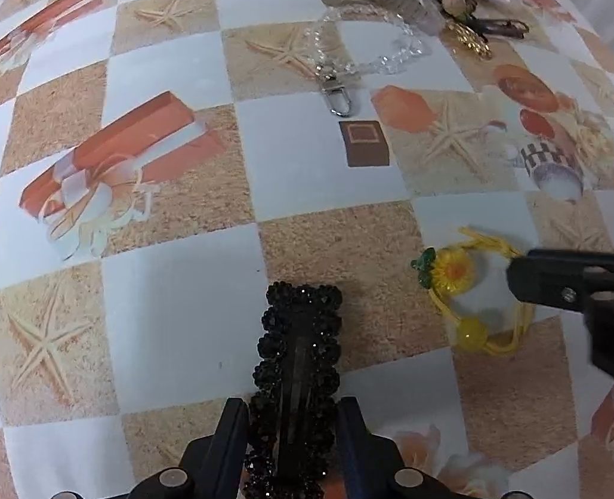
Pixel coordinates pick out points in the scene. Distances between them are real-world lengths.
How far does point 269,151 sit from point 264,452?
0.12 metres

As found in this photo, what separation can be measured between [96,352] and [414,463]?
132 millimetres

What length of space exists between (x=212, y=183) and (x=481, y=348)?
13.2 centimetres

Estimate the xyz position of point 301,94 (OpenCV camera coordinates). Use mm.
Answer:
(-2, -76, 169)

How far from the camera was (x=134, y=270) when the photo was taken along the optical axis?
0.444ft

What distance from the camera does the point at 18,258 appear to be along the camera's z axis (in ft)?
0.43

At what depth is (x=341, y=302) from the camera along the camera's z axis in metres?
0.13

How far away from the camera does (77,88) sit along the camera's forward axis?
0.17 meters

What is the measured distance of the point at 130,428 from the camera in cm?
11.5

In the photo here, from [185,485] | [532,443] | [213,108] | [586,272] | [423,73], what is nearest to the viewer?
[185,485]

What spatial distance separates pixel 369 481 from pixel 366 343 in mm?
66

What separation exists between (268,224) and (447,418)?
105 millimetres

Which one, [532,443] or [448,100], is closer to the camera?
[532,443]

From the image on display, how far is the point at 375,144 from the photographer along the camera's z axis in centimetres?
16.3

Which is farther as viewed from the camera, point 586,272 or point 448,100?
point 448,100

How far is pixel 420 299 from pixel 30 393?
0.17 meters

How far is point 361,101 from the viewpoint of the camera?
0.561 feet

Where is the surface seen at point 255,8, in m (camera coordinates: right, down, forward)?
(-0.029, -0.151, 0.192)

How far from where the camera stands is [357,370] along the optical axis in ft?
0.43

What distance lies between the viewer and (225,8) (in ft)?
0.62

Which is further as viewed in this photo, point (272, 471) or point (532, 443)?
point (532, 443)

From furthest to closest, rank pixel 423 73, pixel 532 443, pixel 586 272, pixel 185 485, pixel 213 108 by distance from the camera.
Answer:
1. pixel 423 73
2. pixel 213 108
3. pixel 532 443
4. pixel 586 272
5. pixel 185 485

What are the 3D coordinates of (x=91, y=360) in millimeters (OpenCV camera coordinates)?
(-85, 40, 122)
